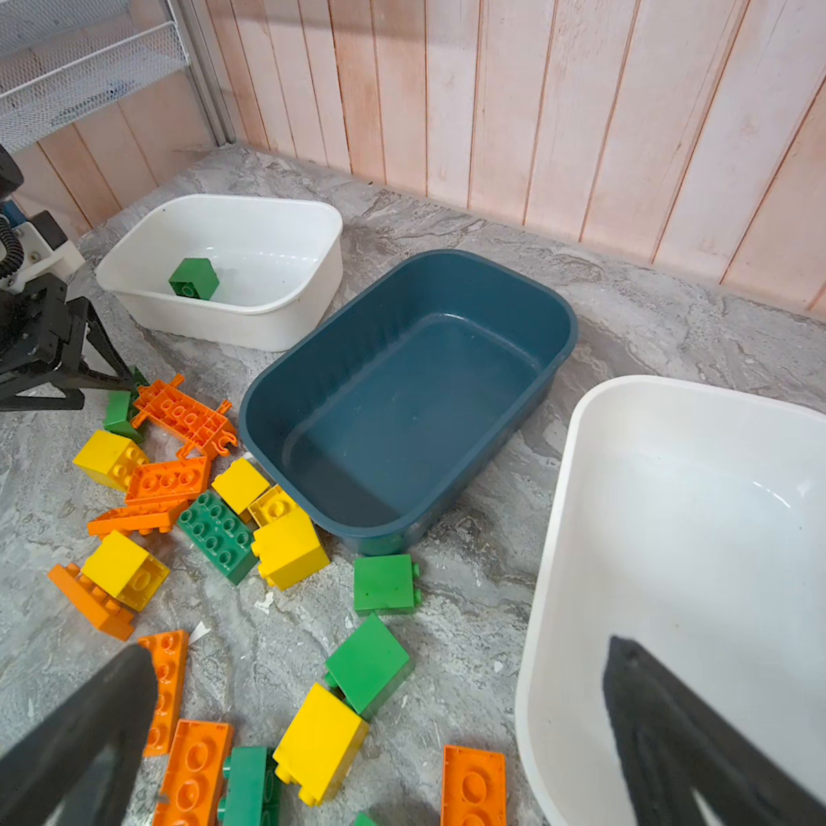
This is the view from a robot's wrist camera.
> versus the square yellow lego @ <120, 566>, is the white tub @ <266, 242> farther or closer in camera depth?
Farther
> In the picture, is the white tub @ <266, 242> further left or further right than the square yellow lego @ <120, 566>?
Right
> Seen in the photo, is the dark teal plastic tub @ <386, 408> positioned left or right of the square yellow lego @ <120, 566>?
Right
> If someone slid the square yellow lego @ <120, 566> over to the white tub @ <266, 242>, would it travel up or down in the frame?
Up
